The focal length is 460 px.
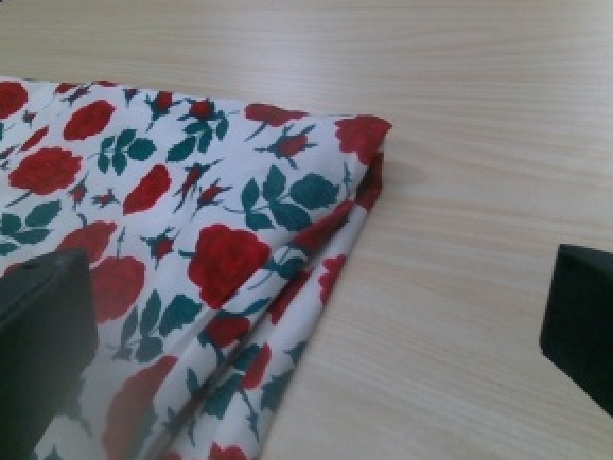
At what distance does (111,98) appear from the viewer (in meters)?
0.267

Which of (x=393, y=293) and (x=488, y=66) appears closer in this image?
(x=393, y=293)

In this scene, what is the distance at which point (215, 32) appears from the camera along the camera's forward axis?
36.4cm

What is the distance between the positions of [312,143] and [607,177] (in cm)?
12.0

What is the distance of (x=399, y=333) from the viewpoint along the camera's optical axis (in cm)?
16.3

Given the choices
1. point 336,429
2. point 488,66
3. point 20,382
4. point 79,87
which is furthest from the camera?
point 79,87

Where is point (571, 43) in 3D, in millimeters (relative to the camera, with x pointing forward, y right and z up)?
(261, 144, 102)

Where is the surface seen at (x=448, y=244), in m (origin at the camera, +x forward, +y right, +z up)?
(0.185, 0.055, -0.006)

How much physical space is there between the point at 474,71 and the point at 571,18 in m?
0.073

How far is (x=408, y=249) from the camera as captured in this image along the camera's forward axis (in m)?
0.188

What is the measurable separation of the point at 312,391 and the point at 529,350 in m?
0.071

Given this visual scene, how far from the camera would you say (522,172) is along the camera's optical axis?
0.669ft

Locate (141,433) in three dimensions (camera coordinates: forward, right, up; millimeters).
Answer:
(136, -50, -62)

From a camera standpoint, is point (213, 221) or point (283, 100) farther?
point (283, 100)

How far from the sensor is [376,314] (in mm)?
170

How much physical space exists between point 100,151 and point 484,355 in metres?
0.218

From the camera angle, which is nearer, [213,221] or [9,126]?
[213,221]

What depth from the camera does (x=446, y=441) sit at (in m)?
0.138

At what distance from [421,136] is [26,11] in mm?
525

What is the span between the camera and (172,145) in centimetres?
24.1

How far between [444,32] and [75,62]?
29.9cm

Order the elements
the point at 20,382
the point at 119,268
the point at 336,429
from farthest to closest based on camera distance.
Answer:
1. the point at 119,268
2. the point at 336,429
3. the point at 20,382

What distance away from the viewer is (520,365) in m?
0.149
